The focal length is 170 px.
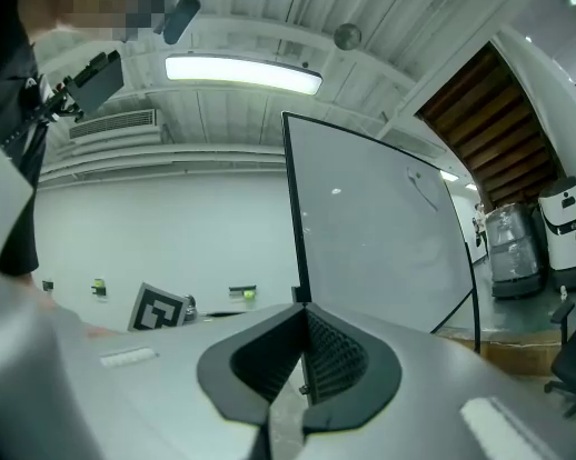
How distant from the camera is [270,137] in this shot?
2.088m

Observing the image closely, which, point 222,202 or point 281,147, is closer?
point 281,147

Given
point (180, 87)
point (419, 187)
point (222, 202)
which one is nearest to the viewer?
point (419, 187)

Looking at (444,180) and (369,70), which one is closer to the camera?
(444,180)

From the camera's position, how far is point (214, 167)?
2203 mm

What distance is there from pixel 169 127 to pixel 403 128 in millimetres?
2884

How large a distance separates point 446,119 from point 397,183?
6.273 ft

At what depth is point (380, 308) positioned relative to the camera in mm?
423

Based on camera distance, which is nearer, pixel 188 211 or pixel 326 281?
pixel 326 281

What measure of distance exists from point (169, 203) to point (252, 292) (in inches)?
61.53

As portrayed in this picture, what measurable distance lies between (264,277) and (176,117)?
214.8cm

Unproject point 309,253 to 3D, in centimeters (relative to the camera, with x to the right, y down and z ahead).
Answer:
(5.3, 5.9, 40.7)

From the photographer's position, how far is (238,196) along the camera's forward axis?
2.194 meters

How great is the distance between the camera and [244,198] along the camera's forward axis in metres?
2.202

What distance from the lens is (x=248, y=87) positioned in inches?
45.79

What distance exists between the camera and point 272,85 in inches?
41.92

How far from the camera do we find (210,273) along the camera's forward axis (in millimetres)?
1869

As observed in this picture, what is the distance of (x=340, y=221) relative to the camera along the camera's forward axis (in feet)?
1.527

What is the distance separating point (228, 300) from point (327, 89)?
8.413 ft

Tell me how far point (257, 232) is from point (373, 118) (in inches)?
76.47

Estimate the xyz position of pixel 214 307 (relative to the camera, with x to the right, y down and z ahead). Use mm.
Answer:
(-846, 874, 1768)

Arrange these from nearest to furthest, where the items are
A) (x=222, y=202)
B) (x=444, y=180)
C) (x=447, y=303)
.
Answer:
(x=447, y=303), (x=444, y=180), (x=222, y=202)

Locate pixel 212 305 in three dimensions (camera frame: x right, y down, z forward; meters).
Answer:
(-0.860, 0.850, 1.774)
